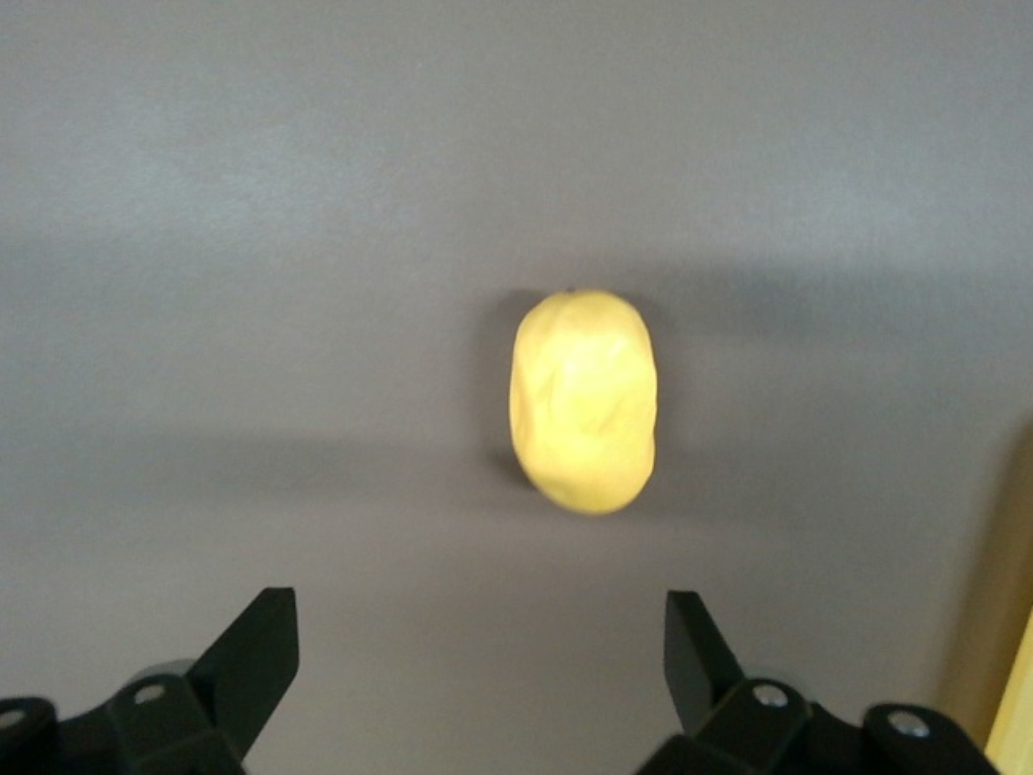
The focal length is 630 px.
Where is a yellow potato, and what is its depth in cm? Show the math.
Pixel: (583, 383)
Edge pixels: (583, 291), (583, 512)
Span in the image = 512 - 291 = 221 px
Actual span: about 8.2 cm
Depth = focal length * actual span / span in the image = 630 * 8.2 / 221 = 23.4 cm
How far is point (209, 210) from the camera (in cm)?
25.8
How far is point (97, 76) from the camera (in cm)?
24.7
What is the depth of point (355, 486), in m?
0.282
